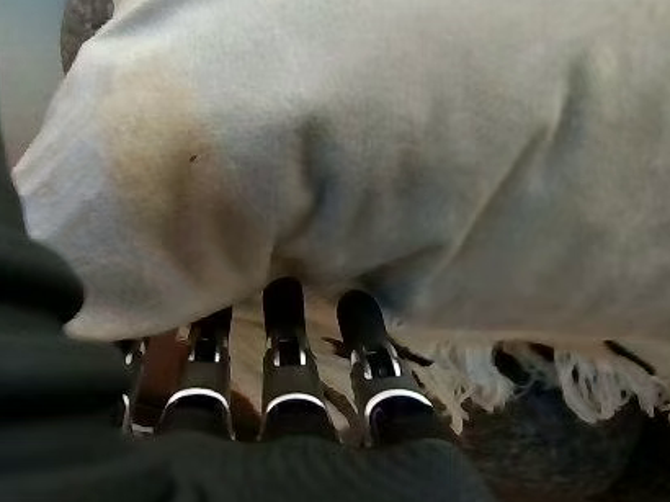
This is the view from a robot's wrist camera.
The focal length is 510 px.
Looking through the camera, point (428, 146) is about 11.6 centimeters away.
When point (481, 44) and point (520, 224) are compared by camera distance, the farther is point (520, 224).
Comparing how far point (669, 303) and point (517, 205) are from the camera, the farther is point (669, 303).
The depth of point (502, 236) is 14.0 centimeters.
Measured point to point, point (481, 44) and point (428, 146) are 2.4 centimeters apart.
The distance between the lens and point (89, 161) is 9.7 centimeters.
